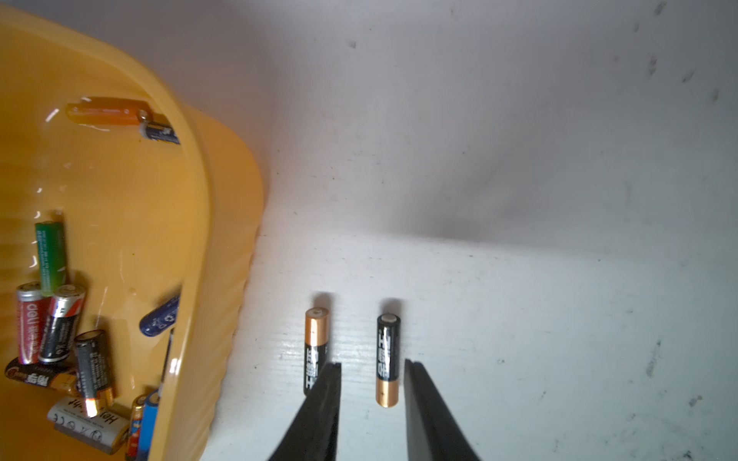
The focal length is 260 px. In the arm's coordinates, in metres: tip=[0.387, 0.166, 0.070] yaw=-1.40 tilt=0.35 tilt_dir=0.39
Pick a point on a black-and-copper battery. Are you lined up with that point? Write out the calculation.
Black-and-copper battery: pixel (388, 320)
Where the gripper would land: (377, 308)
Error right in the picture ~ 0.006 m
Error up in the picture ~ -0.003 m
Picture right, in the arm's axes = (cos(yaw), sin(yaw)) = (cos(-1.40), sin(-1.40)) = (0.170, -0.985)
Picture up, in the arm's axes = (-sin(yaw), cos(yaw)) = (0.985, 0.170)
Move = error right * picture right + error up * picture up = 0.006 * (0.170, -0.985) + (-0.003) * (0.985, 0.170) = (-0.002, -0.006) m
Goal = tip + move = (0.387, 0.166) + (-0.002, -0.006) = (0.385, 0.160) m
Length of the move = sqrt((-0.002)**2 + (-0.006)**2) = 0.006 m
Lined up (within 0.02 m)? 0.006 < 0.02, so yes
